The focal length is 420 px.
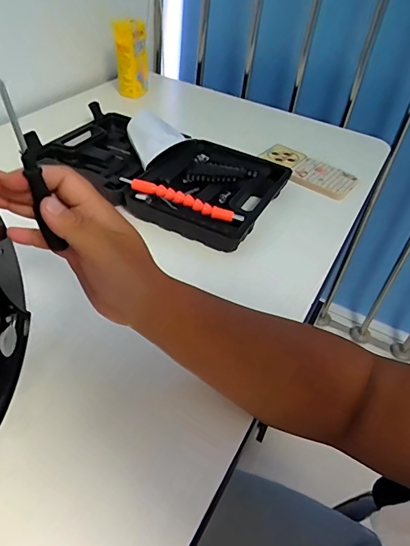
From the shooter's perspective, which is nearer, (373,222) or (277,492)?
(277,492)

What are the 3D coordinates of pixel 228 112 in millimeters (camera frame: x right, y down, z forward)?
(56, -389, 1022)

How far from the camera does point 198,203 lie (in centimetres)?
54.3

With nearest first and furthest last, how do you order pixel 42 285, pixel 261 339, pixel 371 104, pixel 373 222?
1. pixel 261 339
2. pixel 42 285
3. pixel 371 104
4. pixel 373 222

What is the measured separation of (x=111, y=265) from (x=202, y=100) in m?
0.863

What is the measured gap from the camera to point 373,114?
1005 mm

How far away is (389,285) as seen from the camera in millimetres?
1245

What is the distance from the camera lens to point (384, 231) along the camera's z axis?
3.664 ft

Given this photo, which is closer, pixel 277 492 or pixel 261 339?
pixel 261 339

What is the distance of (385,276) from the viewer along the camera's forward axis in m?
1.225

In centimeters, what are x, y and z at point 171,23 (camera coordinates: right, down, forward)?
(-9.0, -66.9, 113.2)

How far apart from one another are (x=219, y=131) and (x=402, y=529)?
995 mm

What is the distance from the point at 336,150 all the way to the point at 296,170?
13.08 inches

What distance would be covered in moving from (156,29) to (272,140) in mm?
406

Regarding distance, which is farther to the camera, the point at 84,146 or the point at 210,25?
the point at 210,25

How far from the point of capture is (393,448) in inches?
12.64

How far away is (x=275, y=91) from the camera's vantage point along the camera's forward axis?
1.116 m

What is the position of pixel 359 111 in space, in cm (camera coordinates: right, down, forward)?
(38.5, -40.2, 105.1)

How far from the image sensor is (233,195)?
0.626 metres

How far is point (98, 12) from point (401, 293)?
3.774 feet

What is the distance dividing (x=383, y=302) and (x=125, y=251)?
1.169 meters

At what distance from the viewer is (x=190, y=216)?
55.4 cm

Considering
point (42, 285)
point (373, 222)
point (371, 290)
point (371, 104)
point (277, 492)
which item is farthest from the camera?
point (371, 290)
